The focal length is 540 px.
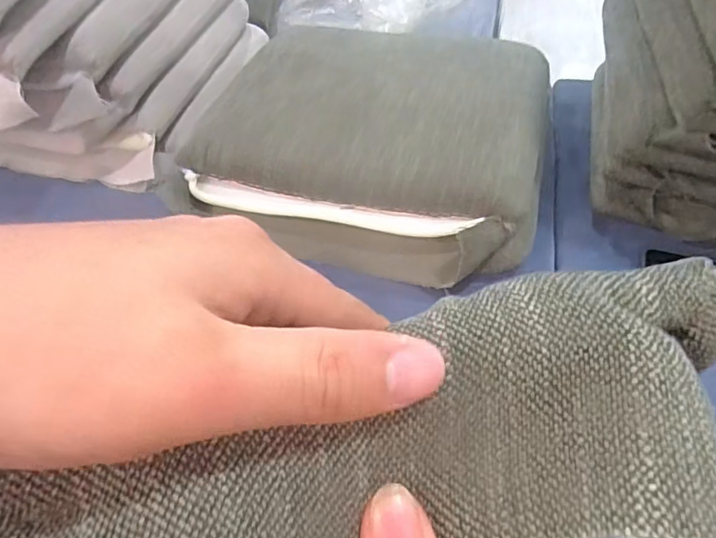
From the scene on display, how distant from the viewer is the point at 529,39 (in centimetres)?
140.4

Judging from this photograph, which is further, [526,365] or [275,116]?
[275,116]

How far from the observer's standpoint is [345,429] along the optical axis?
14.8 cm

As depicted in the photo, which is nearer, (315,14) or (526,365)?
(526,365)

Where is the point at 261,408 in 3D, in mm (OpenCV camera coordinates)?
(-22, 31, 121)

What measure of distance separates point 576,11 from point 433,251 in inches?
44.28

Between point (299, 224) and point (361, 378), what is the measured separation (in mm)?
584

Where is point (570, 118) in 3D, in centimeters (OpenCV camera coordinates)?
(35.5, -25.1, 89.9)

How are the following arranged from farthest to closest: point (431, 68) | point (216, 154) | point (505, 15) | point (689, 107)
point (505, 15) > point (431, 68) > point (216, 154) > point (689, 107)

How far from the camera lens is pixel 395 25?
1.360 metres

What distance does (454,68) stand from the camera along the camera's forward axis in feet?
2.533

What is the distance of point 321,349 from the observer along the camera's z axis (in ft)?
0.428

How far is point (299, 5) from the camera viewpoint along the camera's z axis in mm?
1554

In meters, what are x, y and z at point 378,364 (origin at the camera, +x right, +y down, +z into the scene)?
(0.005, 0.024, 0.138)

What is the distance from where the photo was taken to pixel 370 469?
0.152 metres

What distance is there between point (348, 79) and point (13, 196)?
58.4cm

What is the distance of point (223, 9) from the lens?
94.0 centimetres

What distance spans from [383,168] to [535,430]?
1.690 ft

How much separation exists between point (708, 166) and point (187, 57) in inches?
29.59

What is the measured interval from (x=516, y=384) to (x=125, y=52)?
0.786 metres

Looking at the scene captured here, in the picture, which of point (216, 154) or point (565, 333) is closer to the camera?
point (565, 333)

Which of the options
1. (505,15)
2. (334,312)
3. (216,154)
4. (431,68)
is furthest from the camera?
(505,15)

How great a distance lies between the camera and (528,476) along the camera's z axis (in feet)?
0.486
